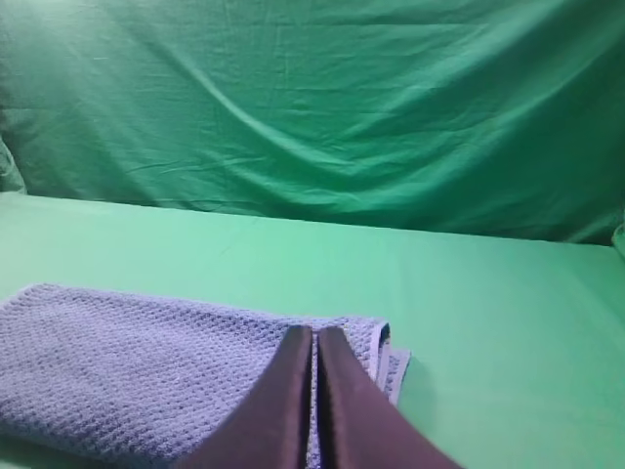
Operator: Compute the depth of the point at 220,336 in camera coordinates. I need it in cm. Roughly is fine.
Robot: 46 cm.
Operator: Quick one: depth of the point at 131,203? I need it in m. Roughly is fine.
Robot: 0.93 m.
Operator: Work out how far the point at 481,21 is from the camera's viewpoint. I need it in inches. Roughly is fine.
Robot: 25 in.
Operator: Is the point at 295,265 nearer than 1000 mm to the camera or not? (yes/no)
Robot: Yes.
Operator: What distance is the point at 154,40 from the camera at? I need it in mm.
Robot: 803 mm.
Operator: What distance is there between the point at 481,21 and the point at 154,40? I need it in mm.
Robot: 510 mm.
